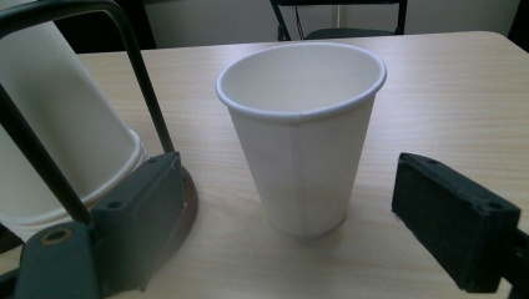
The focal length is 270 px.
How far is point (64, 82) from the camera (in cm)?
11.4
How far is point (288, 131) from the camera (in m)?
0.100
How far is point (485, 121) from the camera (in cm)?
21.9
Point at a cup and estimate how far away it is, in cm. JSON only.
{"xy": [302, 133], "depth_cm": 10.1}
